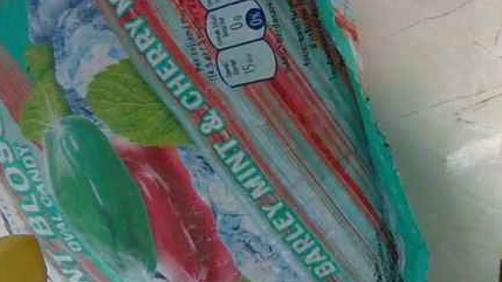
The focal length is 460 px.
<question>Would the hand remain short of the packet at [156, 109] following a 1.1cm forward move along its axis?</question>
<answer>yes</answer>
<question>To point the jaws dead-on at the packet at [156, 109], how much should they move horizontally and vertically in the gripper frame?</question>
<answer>2.6cm to the left, 2.2cm up</answer>
